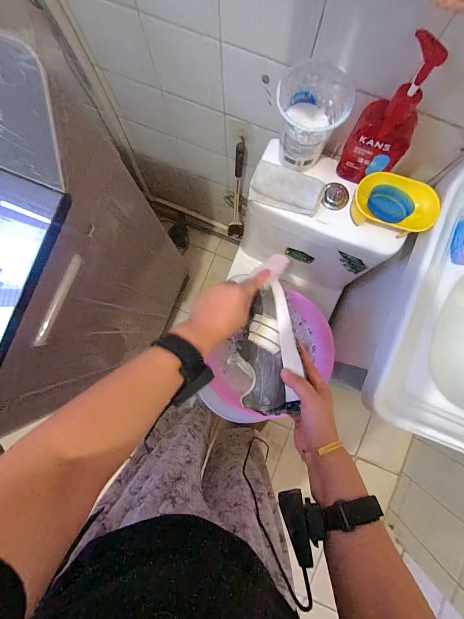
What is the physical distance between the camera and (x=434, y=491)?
3.477ft

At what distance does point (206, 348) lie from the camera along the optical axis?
37.7 centimetres

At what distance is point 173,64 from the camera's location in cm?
57.9

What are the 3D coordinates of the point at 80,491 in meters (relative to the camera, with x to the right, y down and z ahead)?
(-0.131, 0.158, 0.243)

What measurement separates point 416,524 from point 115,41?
176.4cm

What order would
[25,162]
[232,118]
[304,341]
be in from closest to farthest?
[25,162]
[232,118]
[304,341]

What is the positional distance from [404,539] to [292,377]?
125.3 cm

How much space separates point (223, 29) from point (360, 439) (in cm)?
146.1

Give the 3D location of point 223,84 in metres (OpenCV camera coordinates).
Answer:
(-0.018, -0.461, 0.573)

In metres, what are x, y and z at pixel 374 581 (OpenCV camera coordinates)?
(0.151, 0.289, 0.297)

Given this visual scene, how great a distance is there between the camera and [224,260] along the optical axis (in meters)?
1.362

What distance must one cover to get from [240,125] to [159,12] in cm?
23.7

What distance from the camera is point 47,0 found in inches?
21.40

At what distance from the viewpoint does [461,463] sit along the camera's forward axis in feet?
3.193

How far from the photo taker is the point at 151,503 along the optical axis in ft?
1.481

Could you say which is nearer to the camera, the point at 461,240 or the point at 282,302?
the point at 282,302

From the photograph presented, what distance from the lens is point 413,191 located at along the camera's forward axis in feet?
1.777

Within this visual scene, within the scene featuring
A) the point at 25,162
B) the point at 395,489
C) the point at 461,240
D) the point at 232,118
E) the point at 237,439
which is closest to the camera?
the point at 25,162

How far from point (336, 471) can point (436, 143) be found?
59.0 cm

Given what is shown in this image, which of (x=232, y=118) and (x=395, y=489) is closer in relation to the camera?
(x=232, y=118)

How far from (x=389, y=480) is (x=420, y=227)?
3.906 feet

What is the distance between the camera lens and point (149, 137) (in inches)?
34.69

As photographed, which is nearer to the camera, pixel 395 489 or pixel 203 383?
pixel 203 383
